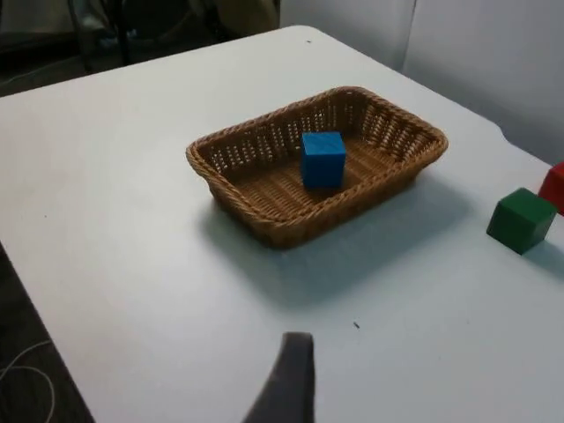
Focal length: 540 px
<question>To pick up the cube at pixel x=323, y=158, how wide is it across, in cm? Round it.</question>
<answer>~5 centimetres</answer>
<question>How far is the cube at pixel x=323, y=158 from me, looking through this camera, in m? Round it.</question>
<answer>~0.65 metres</answer>
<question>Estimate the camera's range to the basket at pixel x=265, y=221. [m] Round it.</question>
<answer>~0.55 metres</answer>
